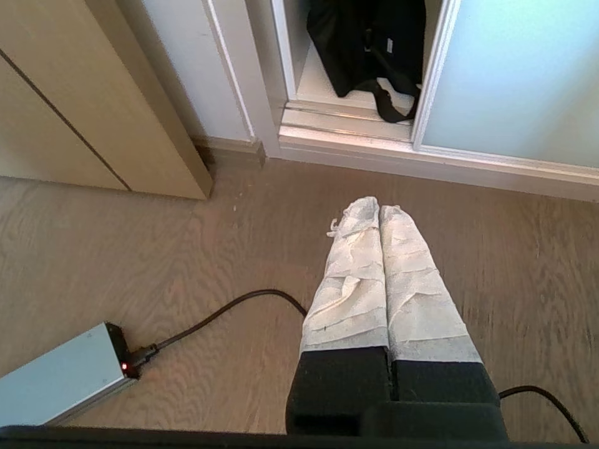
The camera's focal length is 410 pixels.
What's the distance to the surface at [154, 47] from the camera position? About 62.1 cm
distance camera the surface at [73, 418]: About 68.3 cm
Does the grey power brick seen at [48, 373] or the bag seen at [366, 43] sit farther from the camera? The bag
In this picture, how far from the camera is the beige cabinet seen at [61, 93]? About 58.0 cm
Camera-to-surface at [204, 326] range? About 73.4 cm
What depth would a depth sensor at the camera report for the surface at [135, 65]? About 52.7 cm
